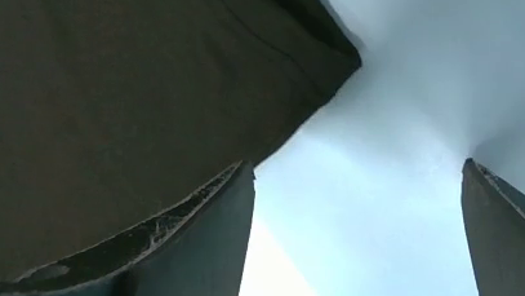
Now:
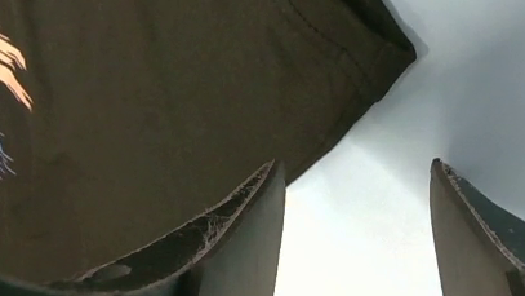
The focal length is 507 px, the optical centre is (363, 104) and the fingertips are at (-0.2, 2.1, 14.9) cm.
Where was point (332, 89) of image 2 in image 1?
[277, 95]
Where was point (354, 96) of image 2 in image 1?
[300, 102]
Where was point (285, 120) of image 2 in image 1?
[227, 123]
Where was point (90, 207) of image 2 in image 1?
[1, 211]
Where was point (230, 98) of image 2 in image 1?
[162, 101]
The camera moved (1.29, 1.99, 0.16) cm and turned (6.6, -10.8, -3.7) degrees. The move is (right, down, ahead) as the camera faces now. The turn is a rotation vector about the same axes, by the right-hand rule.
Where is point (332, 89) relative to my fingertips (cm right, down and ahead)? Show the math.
In image 1: (277, 95)
Lens distortion: small
Corrected for the turn = (277, 95) rotated by (-6.6, 10.8, 3.7) degrees = (372, 151)
Parallax in y = 151 - 89 = 62 px
Pixels from centre = 151 - 104 = 47 px
Depth = (focal length · move down - pixels from centre · move ahead) / parallax = (507 · 1.99 - 47 · 0.16) / 62 = (1008.93 - 7.52) / 62 = 1001.41 / 62 = 16.2 cm
Right of the camera = (x - centre x) · depth / focal length = (332 - 363) · 16.2 / 507 = -1.0 cm
Down from the camera = (y - centre y) · depth / focal length = (89 - 104) · 16.2 / 507 = -0.5 cm
From the fingertips = (right, down, depth) - fingertips = (-1.0, -0.5, 16.2) - (-0.2, 2.1, 14.9) = (-0.8, -2.6, 1.3) cm
If I closed now, would that point be between the fingertips? no
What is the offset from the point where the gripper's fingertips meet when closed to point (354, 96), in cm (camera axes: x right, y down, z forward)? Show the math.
In image 1: (300, 102)
Lens distortion: small
Corrected for the turn = (300, 102) rotated by (-6.6, 10.8, 3.7) degrees = (394, 160)
Parallax in y = 160 - 96 = 64 px
Pixels from centre = 160 - 104 = 56 px
Depth = (focal length · move down - pixels from centre · move ahead) / parallax = (507 · 1.99 - 56 · 0.16) / 64 = (1008.93 - 8.96) / 64 = 999.97 / 64 = 15.6 cm
Right of the camera = (x - centre x) · depth / focal length = (354 - 363) · 15.6 / 507 = -0.3 cm
Down from the camera = (y - centre y) · depth / focal length = (96 - 104) · 15.6 / 507 = -0.2 cm
From the fingertips = (right, down, depth) - fingertips = (-0.3, -0.2, 15.6) - (-0.2, 2.1, 14.9) = (-0.1, -2.3, 0.7) cm
If I closed now, would that point be between the fingertips? no
